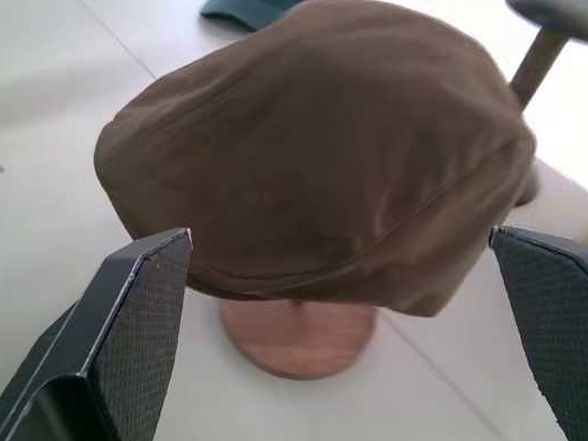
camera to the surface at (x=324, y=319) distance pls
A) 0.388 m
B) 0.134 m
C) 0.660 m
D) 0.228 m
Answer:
A
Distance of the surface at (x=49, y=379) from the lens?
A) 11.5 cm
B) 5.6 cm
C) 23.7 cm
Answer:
B
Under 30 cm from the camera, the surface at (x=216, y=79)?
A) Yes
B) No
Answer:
A
